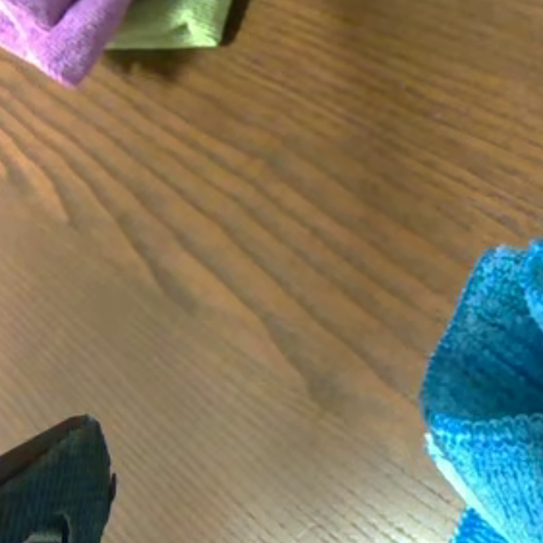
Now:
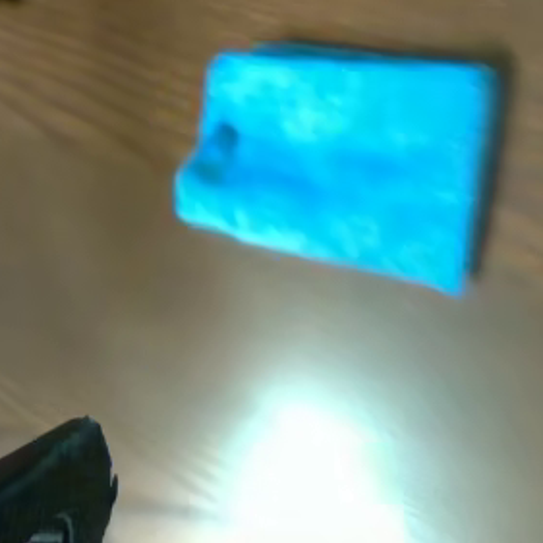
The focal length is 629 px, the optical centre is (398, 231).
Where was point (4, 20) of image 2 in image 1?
[147, 102]
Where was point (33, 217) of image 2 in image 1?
[107, 408]
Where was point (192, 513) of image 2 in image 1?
out of view
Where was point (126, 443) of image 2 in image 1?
out of view
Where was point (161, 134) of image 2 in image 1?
[333, 337]
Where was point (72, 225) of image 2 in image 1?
[158, 443]
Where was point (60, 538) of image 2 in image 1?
on the gripper
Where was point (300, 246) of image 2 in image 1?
out of view
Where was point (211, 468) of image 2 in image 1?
out of view
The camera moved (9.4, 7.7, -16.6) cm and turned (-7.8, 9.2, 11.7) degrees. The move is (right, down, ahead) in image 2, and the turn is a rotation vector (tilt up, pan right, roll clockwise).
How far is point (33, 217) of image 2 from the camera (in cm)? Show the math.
Same point in image 1: (107, 408)
Lens distortion: small
Corrected for the turn = (107, 408) rotated by (7.8, -9.2, -11.7) degrees = (25, 398)
Shift in y = 398 - 217 = 181 px
Pixels from centre = 398 - 231 = 167 px
Depth = (focal length × move down - pixels from centre × move ahead) / shift = (629 × 7.7 - 167 × (-16.6)) / 181 = (4843.3 - (-2772.2)) / 181 = 7615.5 / 181 = 42.1 cm
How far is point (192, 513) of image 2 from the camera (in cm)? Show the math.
Same point in image 1: out of view, so can't triangulate
Estimated depth ≈ 36.9 cm
